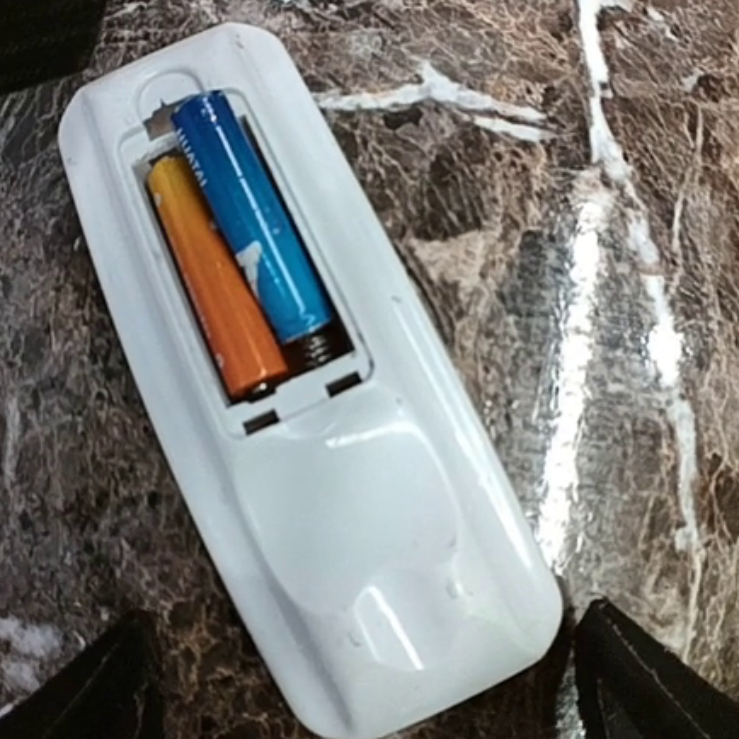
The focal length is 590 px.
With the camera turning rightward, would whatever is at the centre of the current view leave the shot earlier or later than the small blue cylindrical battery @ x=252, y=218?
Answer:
later
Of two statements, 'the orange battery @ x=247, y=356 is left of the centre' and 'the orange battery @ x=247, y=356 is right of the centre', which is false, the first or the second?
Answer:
the second
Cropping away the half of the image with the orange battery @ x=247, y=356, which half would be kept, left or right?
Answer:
right
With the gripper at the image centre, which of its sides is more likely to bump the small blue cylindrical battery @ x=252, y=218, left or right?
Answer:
left
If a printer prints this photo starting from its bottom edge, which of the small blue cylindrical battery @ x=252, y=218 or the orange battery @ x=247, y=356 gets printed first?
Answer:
the orange battery
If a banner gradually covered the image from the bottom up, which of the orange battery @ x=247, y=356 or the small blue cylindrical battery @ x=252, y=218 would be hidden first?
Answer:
the orange battery
